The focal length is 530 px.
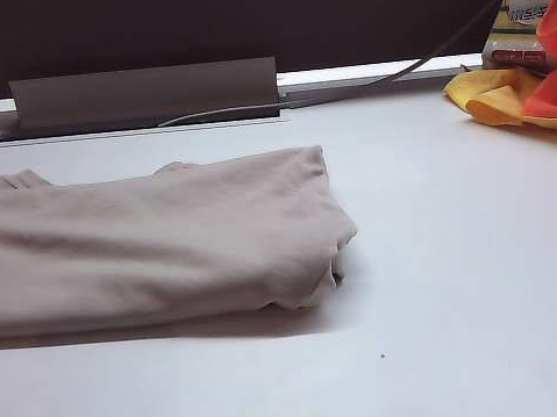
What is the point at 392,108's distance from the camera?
0.675m

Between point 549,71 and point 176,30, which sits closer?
point 549,71

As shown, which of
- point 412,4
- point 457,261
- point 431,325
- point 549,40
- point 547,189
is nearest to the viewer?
point 431,325

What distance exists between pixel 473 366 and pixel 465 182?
22.8cm

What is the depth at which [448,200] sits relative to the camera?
1.474 feet

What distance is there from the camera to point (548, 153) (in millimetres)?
513

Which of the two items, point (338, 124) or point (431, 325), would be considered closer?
point (431, 325)

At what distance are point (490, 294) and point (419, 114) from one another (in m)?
0.352

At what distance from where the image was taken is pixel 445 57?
2.507 feet

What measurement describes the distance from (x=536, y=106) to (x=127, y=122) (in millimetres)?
502

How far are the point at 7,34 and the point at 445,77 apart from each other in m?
0.606

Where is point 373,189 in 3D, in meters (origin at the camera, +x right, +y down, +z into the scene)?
(0.087, -0.017, 0.479)

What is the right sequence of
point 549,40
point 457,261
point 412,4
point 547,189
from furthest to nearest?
point 412,4, point 549,40, point 547,189, point 457,261

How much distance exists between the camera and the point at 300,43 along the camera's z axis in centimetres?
73.9

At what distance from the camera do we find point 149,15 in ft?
2.343

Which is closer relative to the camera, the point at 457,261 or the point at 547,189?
the point at 457,261

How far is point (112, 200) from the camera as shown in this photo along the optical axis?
45.9cm

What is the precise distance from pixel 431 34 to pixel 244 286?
55.6cm

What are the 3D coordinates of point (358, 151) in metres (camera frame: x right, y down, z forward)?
(0.085, -0.060, 0.562)

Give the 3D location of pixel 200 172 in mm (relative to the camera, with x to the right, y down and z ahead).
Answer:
(-69, -32, 472)

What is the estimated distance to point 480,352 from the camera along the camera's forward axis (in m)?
0.293

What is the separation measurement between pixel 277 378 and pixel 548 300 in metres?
0.176

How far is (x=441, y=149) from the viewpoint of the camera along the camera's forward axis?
21.47 inches
